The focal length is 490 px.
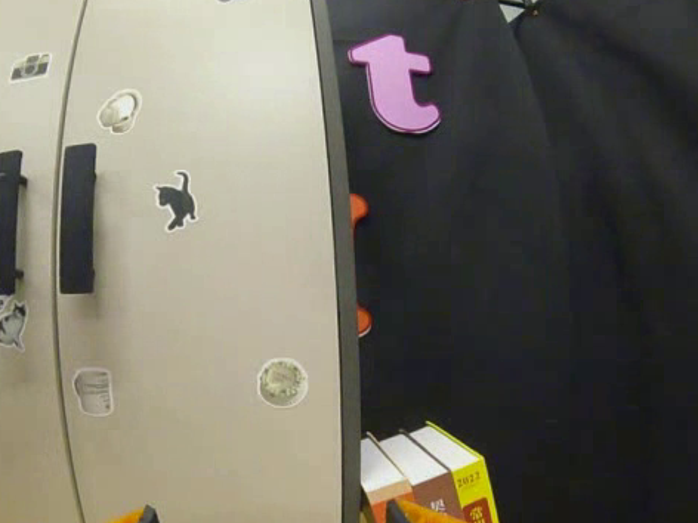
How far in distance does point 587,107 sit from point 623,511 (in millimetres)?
966

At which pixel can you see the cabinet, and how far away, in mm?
(188, 334), 381 mm

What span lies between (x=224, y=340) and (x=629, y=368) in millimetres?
812

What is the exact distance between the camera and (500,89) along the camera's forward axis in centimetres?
100.2

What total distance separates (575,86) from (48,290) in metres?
1.10

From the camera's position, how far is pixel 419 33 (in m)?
1.00

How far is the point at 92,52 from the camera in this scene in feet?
1.29

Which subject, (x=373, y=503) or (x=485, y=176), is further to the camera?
(x=485, y=176)

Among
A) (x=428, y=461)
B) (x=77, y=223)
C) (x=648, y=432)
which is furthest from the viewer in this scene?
(x=648, y=432)

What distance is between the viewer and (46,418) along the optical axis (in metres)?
0.34

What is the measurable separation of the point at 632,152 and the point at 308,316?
0.81m

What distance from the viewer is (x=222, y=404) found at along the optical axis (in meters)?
0.38

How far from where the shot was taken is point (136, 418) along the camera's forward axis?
1.195 feet

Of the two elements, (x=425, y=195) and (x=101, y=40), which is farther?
(x=425, y=195)

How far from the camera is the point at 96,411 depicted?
35.8 cm

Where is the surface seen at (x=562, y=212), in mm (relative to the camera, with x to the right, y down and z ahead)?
(486, -129, 984)

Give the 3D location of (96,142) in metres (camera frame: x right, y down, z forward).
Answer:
(-0.230, -0.132, 0.383)

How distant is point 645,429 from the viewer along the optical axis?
0.74 meters
